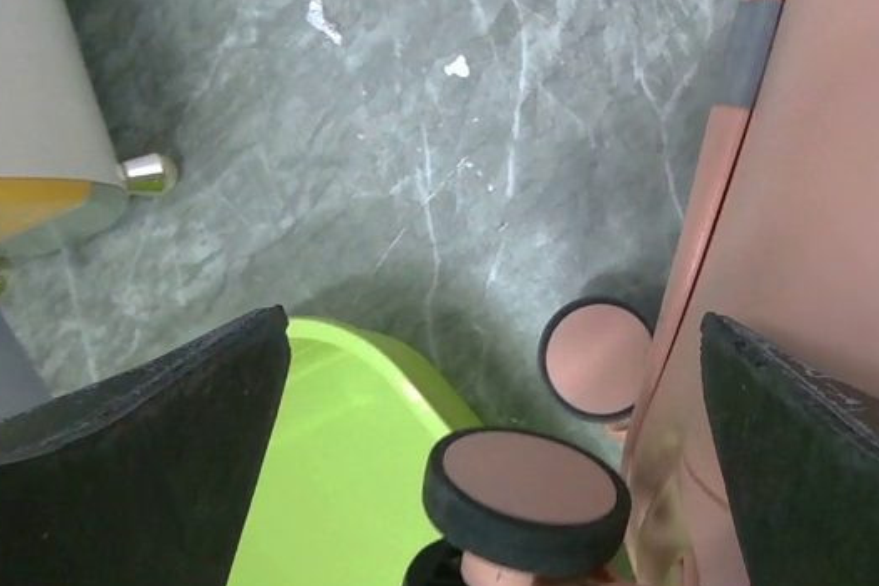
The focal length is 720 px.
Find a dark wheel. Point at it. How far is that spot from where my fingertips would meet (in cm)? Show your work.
Where the fingertips would meet: pixel (491, 324), depth ≈ 14.9 cm
Dark wheel: pixel (525, 498), depth ≈ 17.7 cm
Ahead = object depth - fingertip depth = 17.7 - 14.9 = 2.8 cm
Right of the fingertips ≈ 0.7 cm
Down from the fingertips ≈ 4.6 cm
Distance = √(ahead² + right² + down²) = √(2.8² + 0.7² + 4.6²) = 5.4 cm
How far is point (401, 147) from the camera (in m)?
0.372
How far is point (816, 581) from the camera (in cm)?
9.2
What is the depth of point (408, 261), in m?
0.377
